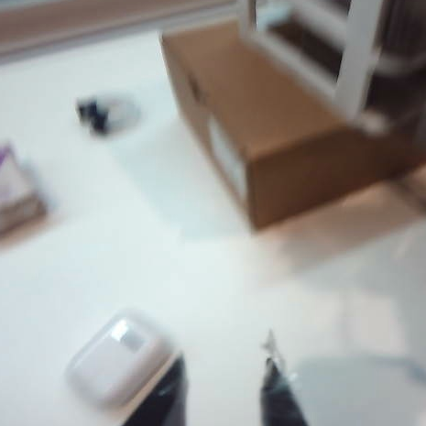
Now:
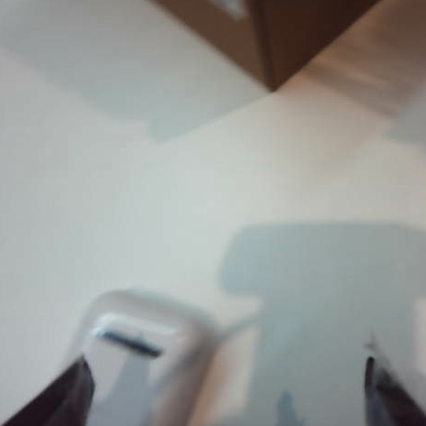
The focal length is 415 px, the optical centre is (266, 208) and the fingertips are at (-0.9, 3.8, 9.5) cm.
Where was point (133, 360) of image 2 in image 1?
[122, 350]
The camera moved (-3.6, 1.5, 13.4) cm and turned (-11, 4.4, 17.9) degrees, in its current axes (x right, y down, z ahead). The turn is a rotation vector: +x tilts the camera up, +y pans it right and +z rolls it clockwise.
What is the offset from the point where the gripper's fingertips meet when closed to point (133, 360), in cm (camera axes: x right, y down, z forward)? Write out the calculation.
In image 1: (122, 350)
Lens distortion: small
With the camera's turn undone = (122, 350) rotated by (11, -4.4, -17.9) degrees = (132, 309)
Disparity in y = 309 - 360 = -51 px
Pixels from centre = 309 - 208 = 101 px
Depth = (focal length * move down - pixels from centre * move ahead) / disparity = (415 * 1.5 - 101 * 13.4) / (-51) = (622.5 - 1353.4) / (-51) = -730.9 / (-51) = 14.3 cm
Right of the camera = (x - centre x) * depth / focal length = (133 - 266) * 14.3 / 415 = -4.6 cm
Down from the camera = (y - centre y) * depth / focal length = (360 - 208) * 14.3 / 415 = 5.2 cm
From the fingertips = (right, down, depth) - fingertips = (-4.6, 5.2, 14.3) - (-0.9, 3.8, 9.5) = (-3.7, 1.4, 4.8) cm
Between the fingers? no
